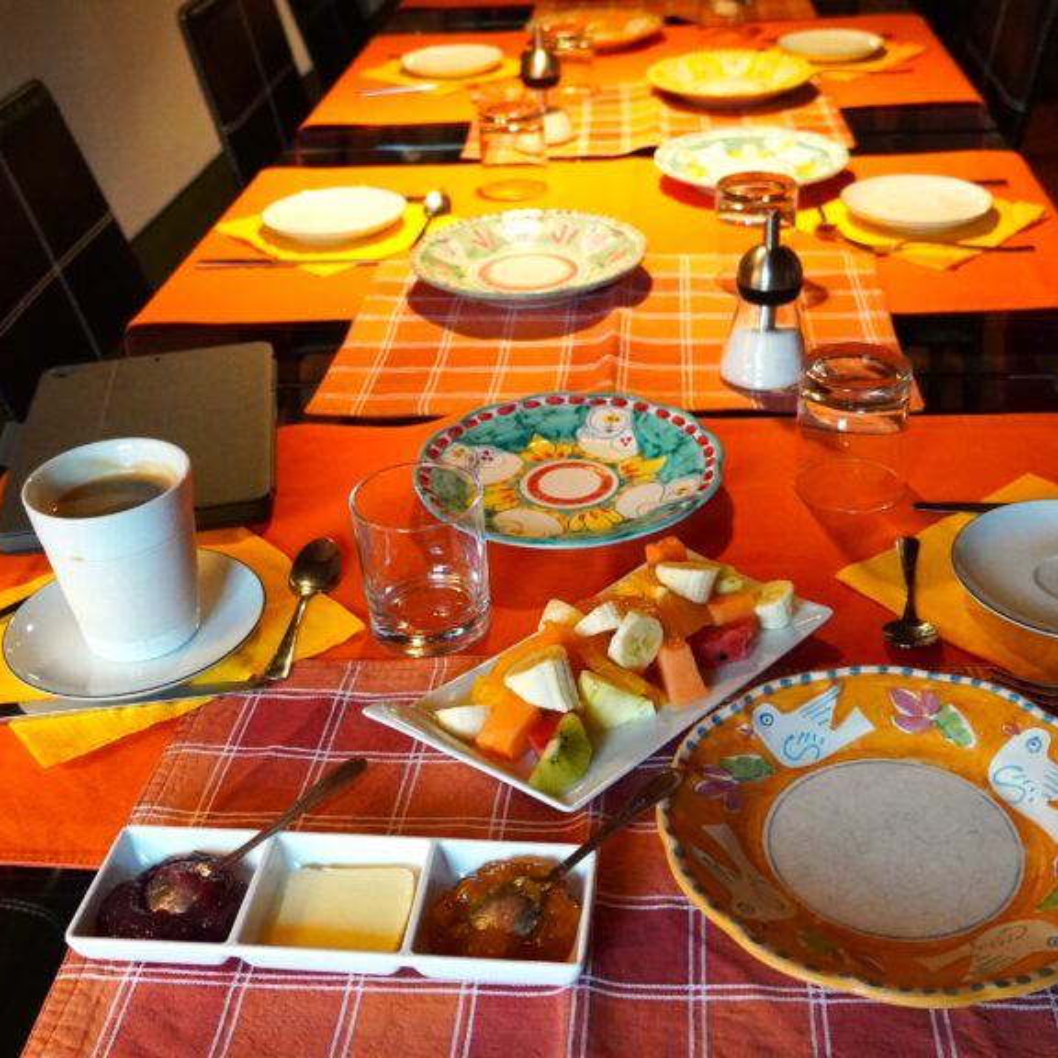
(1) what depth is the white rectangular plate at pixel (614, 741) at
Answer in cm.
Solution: ~90.4 cm
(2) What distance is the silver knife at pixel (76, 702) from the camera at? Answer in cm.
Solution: ~95.7 cm
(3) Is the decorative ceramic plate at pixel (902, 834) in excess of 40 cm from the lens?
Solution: yes
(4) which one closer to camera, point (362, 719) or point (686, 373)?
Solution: point (362, 719)
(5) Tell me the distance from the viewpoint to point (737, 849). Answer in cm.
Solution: ~83.7 cm
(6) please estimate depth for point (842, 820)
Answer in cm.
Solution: ~85.6 cm
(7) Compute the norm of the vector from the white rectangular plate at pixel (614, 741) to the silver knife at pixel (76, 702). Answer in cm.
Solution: ~30.3 cm
